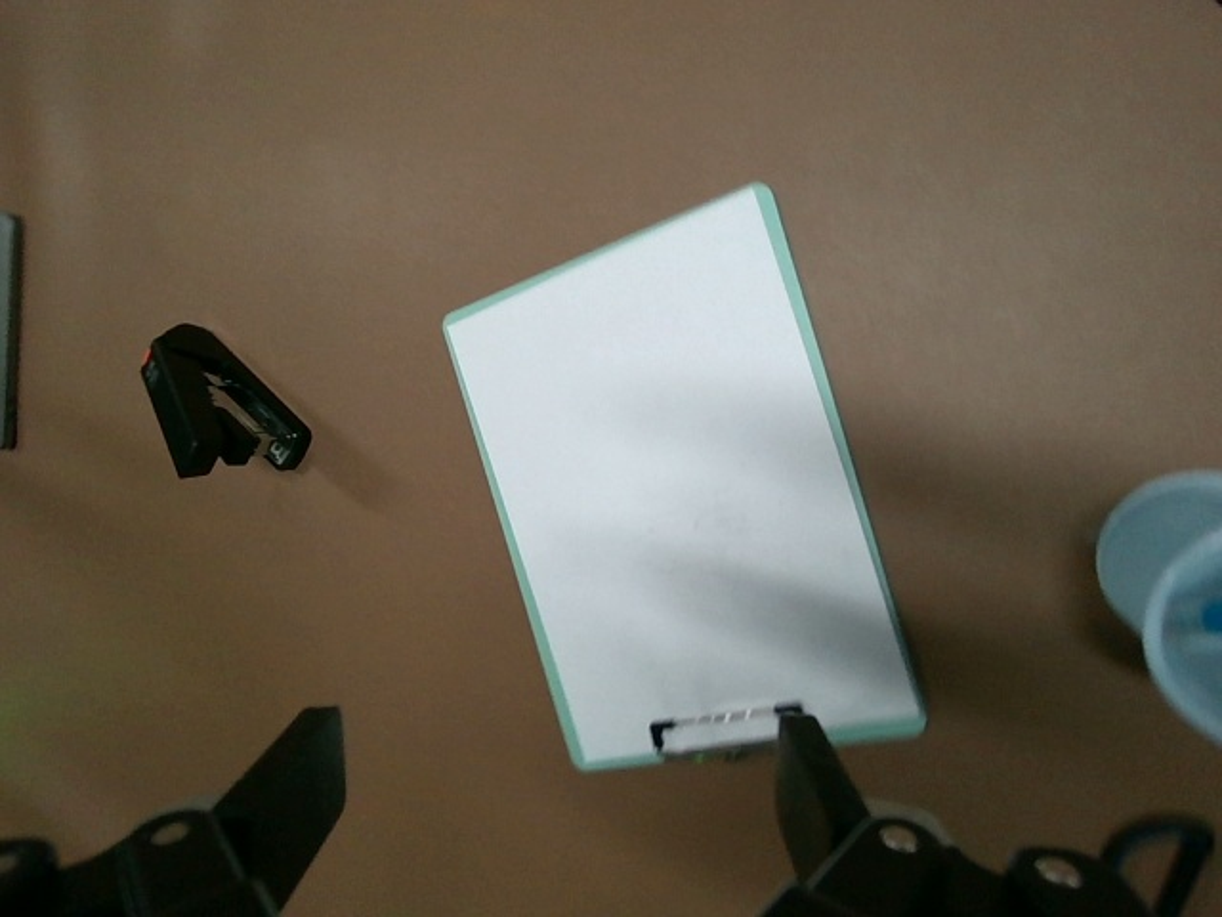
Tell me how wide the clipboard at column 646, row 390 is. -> 22.1 cm
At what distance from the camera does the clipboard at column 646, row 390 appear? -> 43.4 cm
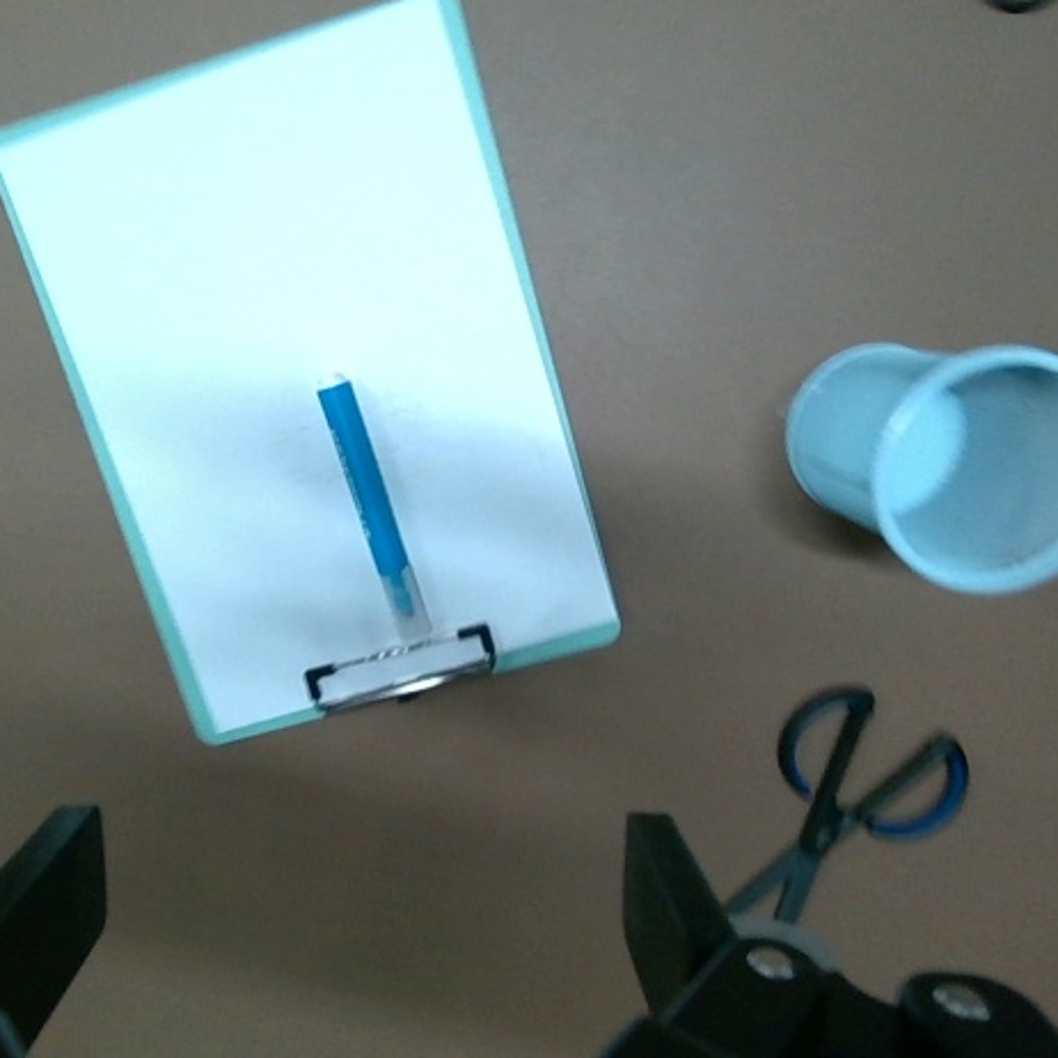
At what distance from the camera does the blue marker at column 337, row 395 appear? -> 40.6 cm
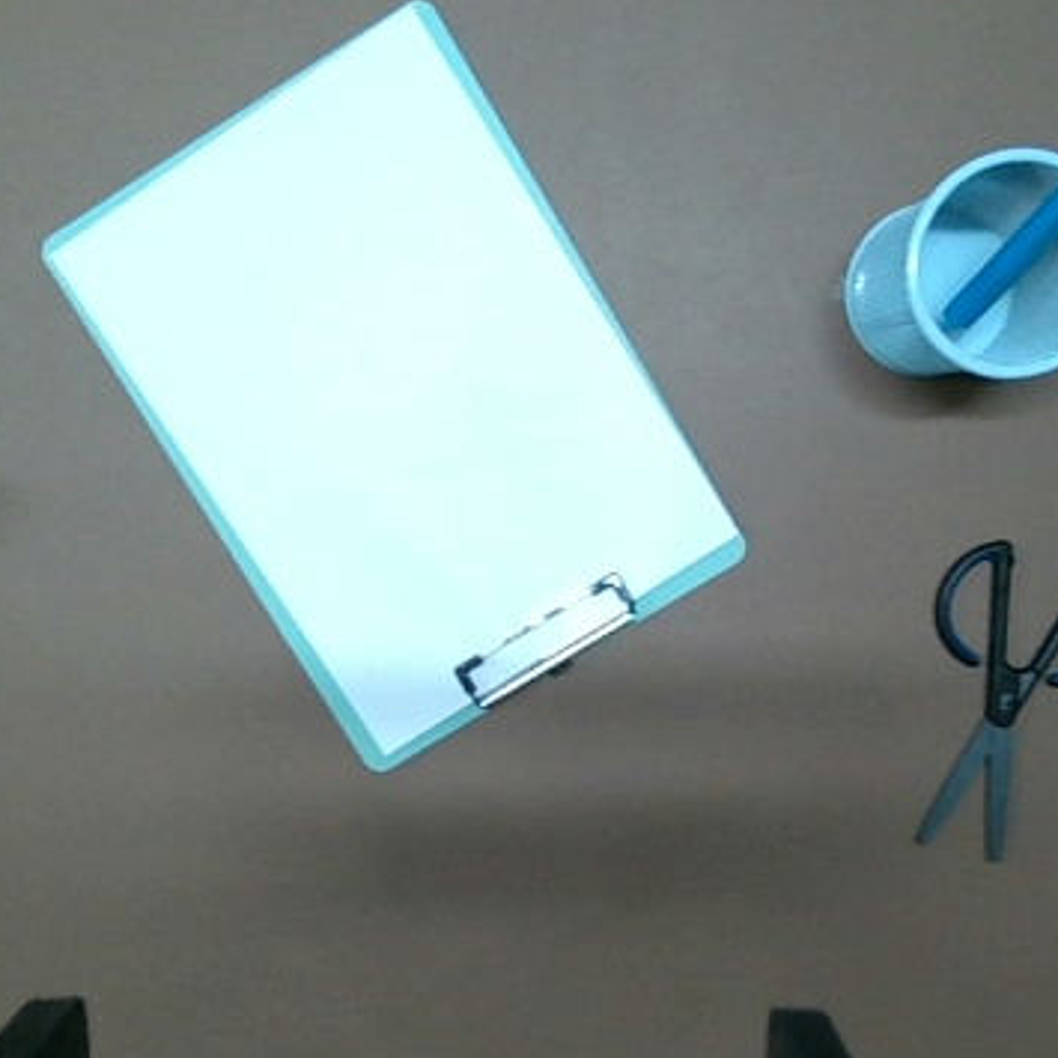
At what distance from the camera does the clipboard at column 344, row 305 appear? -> 56.0 cm
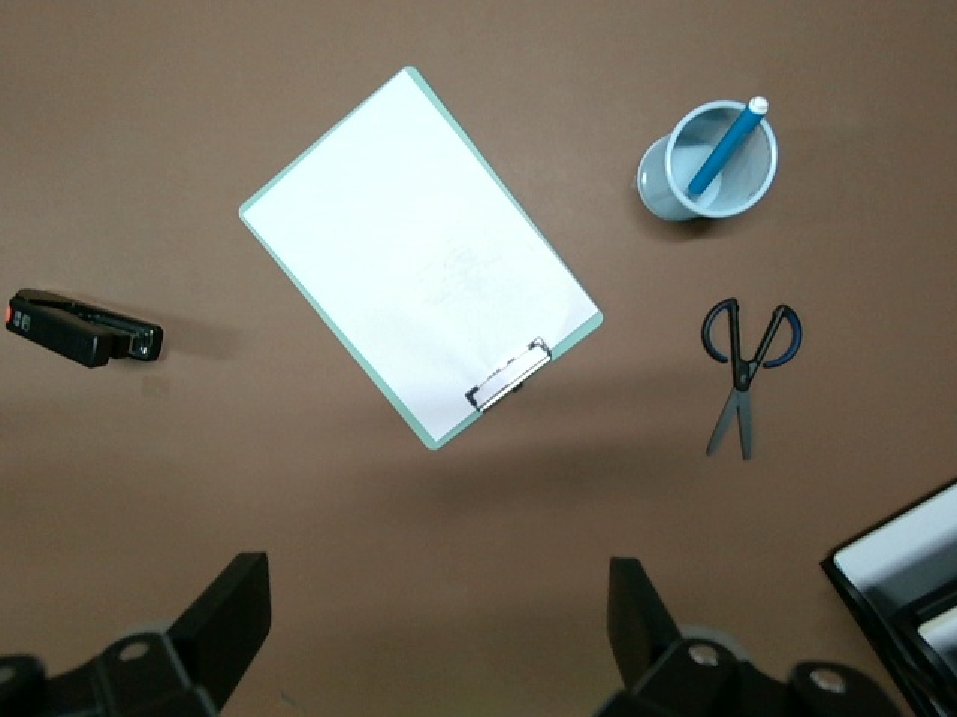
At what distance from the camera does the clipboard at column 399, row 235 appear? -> 56.6 cm
